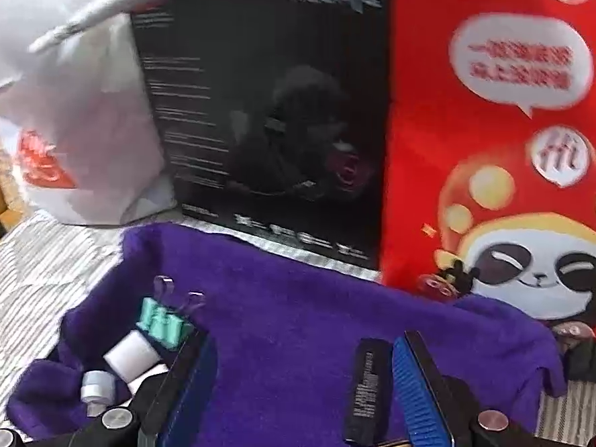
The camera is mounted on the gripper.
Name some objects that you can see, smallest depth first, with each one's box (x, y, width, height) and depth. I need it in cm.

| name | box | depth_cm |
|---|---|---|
| white cylindrical bottle | [81, 370, 35, 47] | 25.3 |
| green binder clip | [136, 275, 68, 75] | 29.8 |

